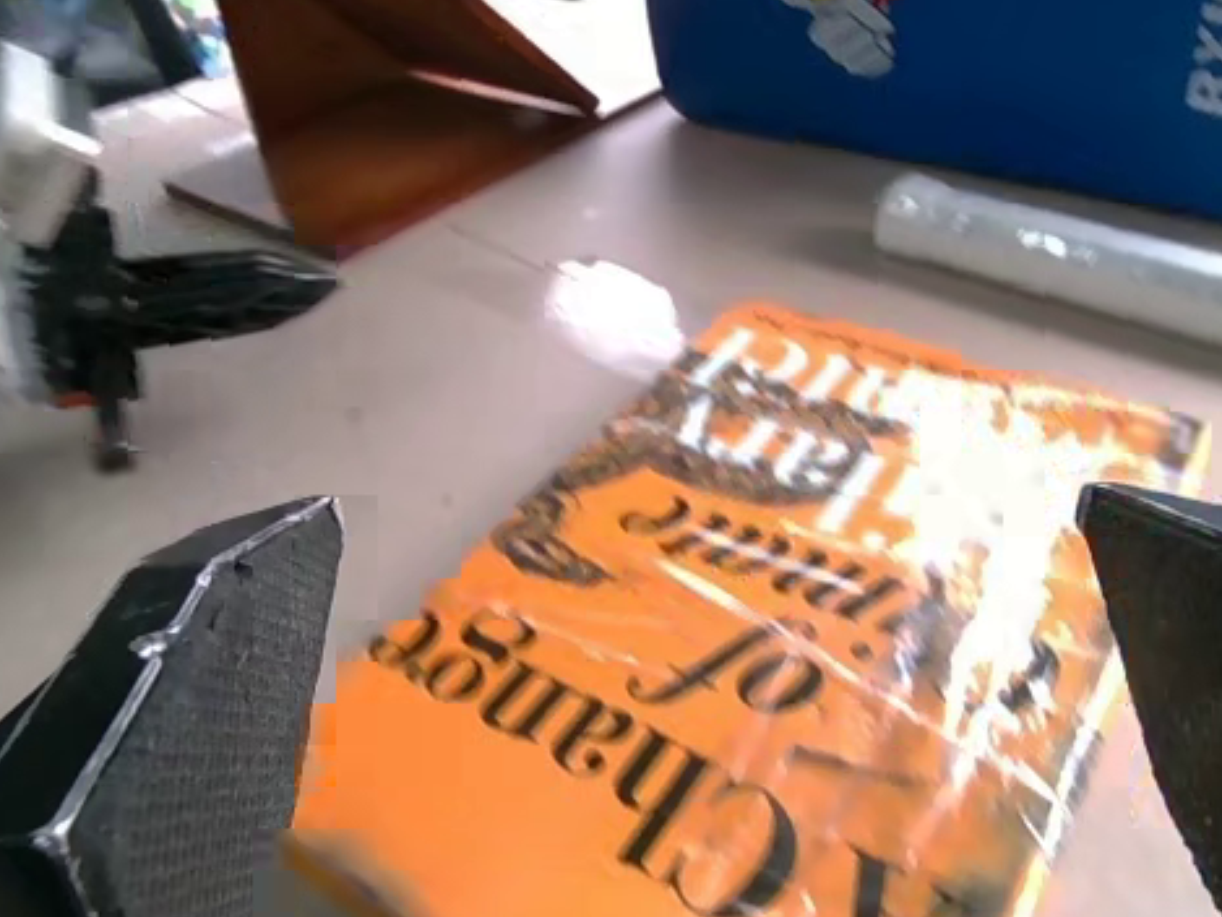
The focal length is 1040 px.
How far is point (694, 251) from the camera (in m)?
0.389
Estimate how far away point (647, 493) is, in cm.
25.1
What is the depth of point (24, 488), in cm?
31.8
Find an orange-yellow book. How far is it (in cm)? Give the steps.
Location: (728, 743)
Edges: (447, 581), (1073, 802)
Span in the image = √((1073 - 447)² + (802 - 581)²) = 664 px
True span ≈ 13.4 cm
Distance from the camera = focal length · true span / span in the image = 1040 · 13.4 / 664 = 21.0 cm
